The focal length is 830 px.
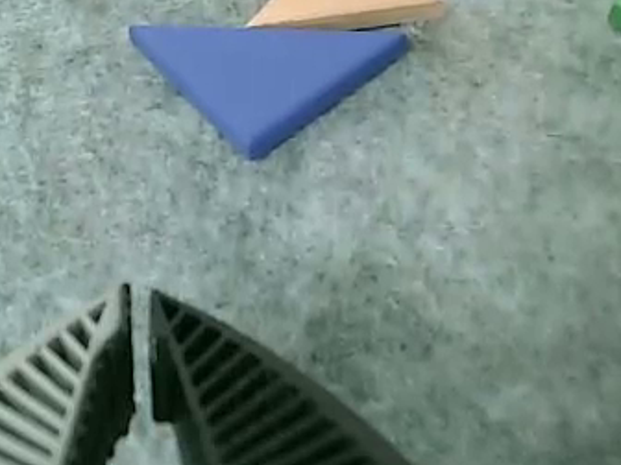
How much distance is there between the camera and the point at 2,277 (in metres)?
0.190

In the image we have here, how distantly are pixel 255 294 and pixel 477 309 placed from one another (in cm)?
4.6

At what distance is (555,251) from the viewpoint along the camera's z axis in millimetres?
182

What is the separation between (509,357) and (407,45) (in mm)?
76

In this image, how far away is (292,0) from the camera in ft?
0.661

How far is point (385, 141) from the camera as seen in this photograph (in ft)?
0.636

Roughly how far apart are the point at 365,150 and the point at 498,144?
2.9cm

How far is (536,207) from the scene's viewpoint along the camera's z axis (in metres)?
0.186

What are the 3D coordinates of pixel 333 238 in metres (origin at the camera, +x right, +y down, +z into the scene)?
(0.005, 0.001, 0.187)

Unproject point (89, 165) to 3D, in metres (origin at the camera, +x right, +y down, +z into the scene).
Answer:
(-0.053, -0.016, 0.198)

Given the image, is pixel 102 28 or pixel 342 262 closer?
pixel 342 262

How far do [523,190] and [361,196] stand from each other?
0.035m

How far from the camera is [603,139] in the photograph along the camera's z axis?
0.190 meters

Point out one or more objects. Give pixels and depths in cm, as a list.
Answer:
- dark-blue triangle (267, 71): 19.5 cm

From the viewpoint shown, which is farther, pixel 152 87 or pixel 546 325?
pixel 152 87

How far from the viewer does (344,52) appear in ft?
0.642

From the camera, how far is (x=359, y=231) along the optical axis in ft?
0.613
